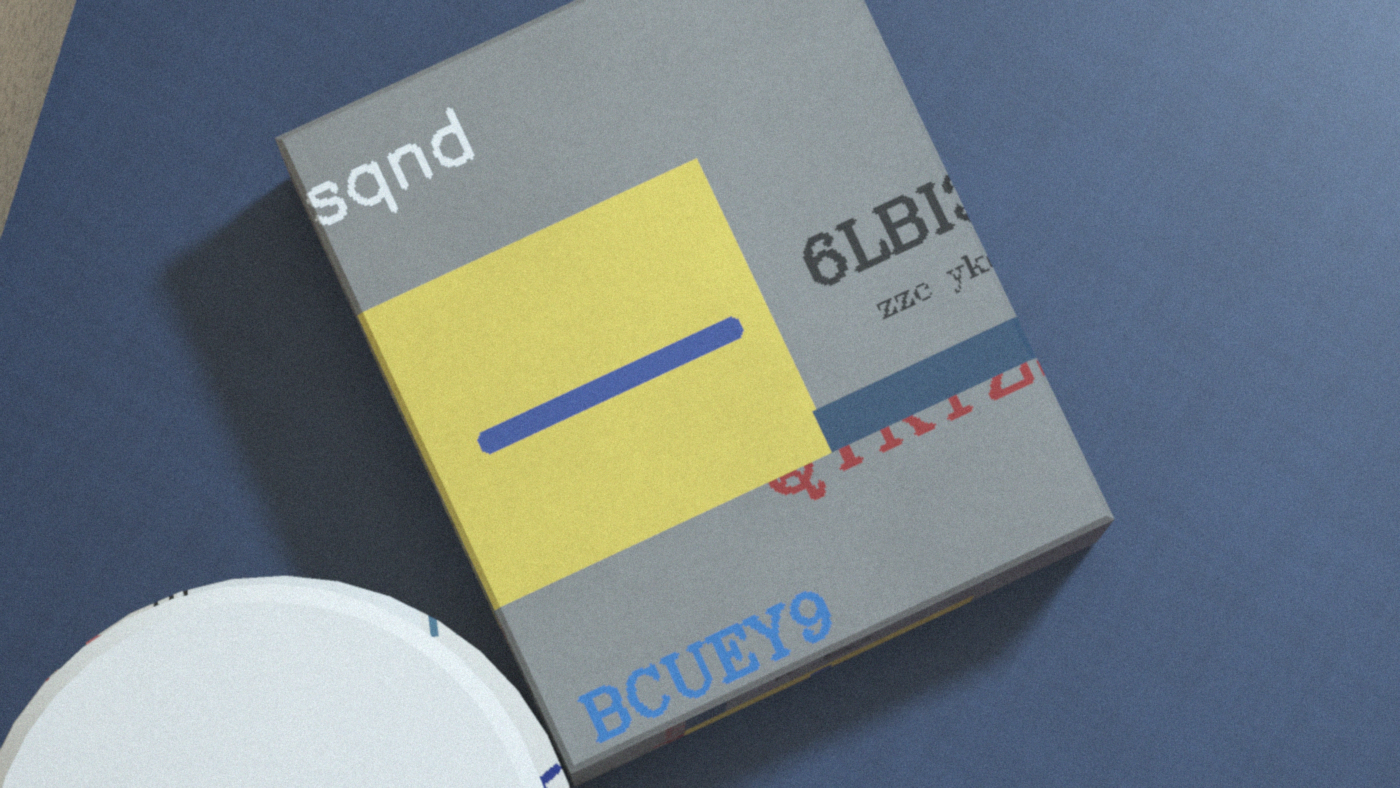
If I'm looking through this camera, how far away is the spot at pixel 38,463? -> The image puts the spot at pixel 38,463 at a depth of 66.8 cm.
Which is nearer to us in this shot, the spot at pixel 460,783 or the spot at pixel 905,606? -> Of the spot at pixel 460,783 and the spot at pixel 905,606, the lower depth value goes to the spot at pixel 460,783.
Estimate the distance from the camera to the spot at pixel 931,310. -> From the look of it, the spot at pixel 931,310 is 64.4 cm from the camera.
What's the depth of the box at 692,352 in this frame? -> The box at 692,352 appears at a camera distance of 64.3 cm.
What distance is the spot at pixel 631,104 from the camera at? -> Relative to the camera, the spot at pixel 631,104 sits at a depth of 64.7 cm.
